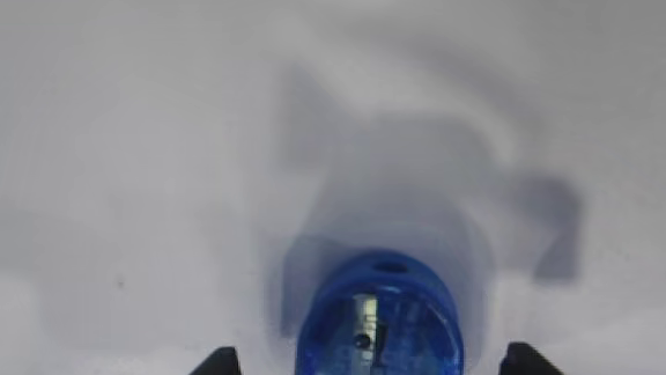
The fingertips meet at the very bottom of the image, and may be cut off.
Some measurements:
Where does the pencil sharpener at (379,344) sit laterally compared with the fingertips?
Right: 3 mm
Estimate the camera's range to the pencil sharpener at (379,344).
121 mm
